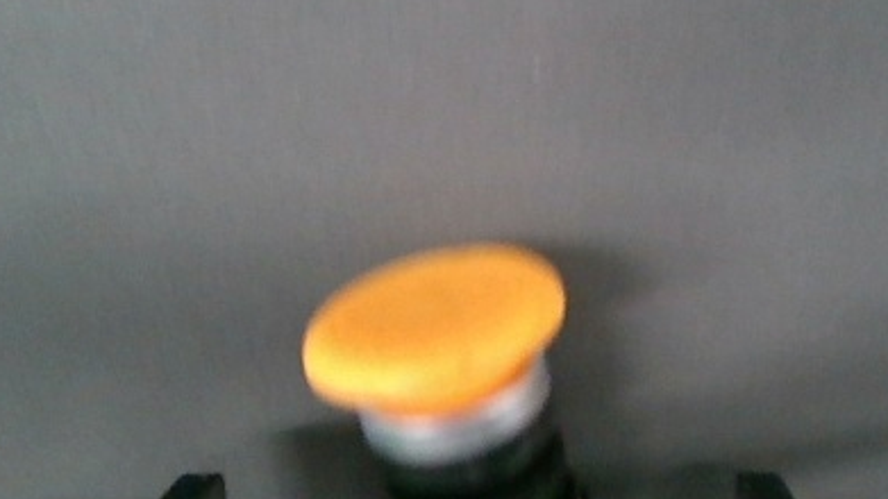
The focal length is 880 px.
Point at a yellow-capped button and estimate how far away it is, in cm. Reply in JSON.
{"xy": [441, 323], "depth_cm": 13.2}
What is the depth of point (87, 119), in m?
0.143
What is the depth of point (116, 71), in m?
0.140
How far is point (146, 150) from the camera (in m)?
0.144
